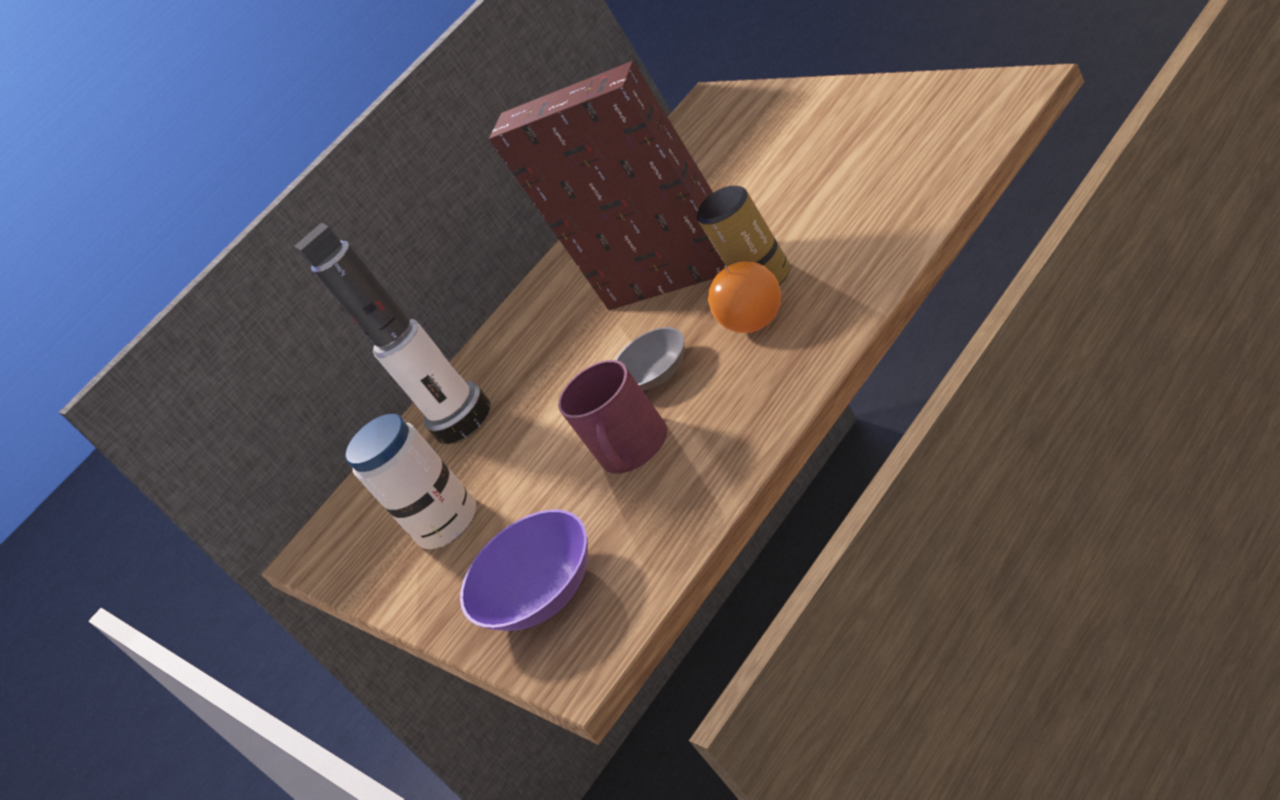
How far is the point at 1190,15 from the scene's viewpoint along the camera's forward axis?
10.319 ft

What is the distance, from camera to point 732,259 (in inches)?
66.71

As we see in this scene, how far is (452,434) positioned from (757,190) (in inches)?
20.01

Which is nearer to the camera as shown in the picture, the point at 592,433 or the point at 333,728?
the point at 592,433

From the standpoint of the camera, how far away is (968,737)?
1.314 m

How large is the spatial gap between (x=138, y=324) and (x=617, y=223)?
315.7 centimetres

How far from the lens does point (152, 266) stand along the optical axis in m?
4.541

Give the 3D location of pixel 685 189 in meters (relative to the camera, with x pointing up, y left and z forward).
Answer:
(0.248, -0.054, 1.719)

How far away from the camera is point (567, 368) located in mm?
1833

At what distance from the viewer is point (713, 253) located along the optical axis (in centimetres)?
177.8

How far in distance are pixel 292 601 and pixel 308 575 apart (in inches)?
9.69

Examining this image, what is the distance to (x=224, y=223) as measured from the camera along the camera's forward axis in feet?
15.339

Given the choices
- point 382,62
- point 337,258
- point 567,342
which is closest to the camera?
point 337,258

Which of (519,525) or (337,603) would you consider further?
(337,603)

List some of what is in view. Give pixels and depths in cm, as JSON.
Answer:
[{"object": "can", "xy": [363, 296], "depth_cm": 172.1}, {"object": "mug", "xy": [617, 422], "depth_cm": 157.2}]

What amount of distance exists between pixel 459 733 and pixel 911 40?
2256 millimetres

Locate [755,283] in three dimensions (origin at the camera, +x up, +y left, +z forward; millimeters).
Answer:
(130, -129, 1632)

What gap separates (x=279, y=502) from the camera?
199.0cm
